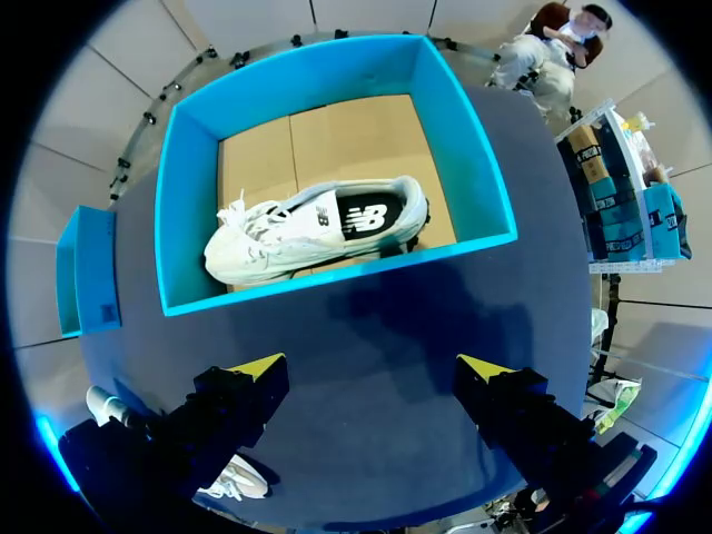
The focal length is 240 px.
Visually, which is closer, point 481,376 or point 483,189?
point 481,376

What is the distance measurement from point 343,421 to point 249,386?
0.317 meters

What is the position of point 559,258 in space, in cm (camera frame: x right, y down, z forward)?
(34.4, -2.7, 32.8)

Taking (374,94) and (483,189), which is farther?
(374,94)

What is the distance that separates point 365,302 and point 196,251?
251mm

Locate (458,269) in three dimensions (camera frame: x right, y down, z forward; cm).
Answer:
(12.6, -0.5, 32.4)

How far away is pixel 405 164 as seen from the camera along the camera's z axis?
1.053 feet

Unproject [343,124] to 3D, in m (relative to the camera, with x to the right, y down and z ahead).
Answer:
(-0.046, -0.240, 0.319)

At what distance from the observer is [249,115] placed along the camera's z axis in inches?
11.03

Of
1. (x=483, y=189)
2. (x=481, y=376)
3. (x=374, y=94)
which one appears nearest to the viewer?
(x=481, y=376)

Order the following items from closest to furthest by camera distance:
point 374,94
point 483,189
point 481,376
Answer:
point 481,376 → point 483,189 → point 374,94

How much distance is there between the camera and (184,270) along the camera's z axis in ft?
0.733

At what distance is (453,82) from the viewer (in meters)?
0.189

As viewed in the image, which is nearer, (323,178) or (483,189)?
(483,189)

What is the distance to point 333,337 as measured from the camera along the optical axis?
320 millimetres

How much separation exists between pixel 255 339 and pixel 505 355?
40.1cm

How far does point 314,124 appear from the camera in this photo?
12.52 inches

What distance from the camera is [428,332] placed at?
32.2cm

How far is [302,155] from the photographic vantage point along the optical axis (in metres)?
0.318

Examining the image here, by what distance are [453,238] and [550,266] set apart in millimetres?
201

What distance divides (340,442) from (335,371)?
14.2 centimetres

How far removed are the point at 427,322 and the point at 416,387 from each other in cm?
10.5

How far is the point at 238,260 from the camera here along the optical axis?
0.792ft
